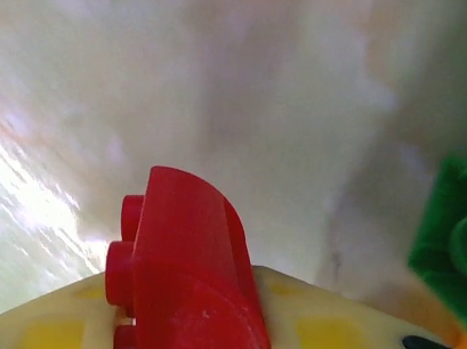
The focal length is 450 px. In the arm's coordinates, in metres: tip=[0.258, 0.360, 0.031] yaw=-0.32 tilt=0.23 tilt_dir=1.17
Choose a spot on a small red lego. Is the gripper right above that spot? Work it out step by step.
Small red lego: at (184, 298)
Spot straight below the gripper: (188, 291)
Offset right in the picture ≈ 0.000 m
Offset up in the picture ≈ 0.017 m
Picture right, in the arm's axes = (cos(yaw), sin(yaw)) = (cos(-0.32), sin(-0.32)) = (0.949, -0.315)
Picture up, in the arm's axes = (-sin(yaw), cos(yaw)) = (0.315, 0.949)
Move = offset right × picture right + offset up × picture up = 0.000 × (0.949, -0.315) + 0.017 × (0.315, 0.949) = (0.005, 0.016) m
Target = tip + move = (0.258, 0.360) + (0.005, 0.016) = (0.263, 0.376) m
Length of the move = √(0.005² + 0.016²) = 0.017 m
Lined up (within 0.02 m)? 0.017 < 0.02, so yes
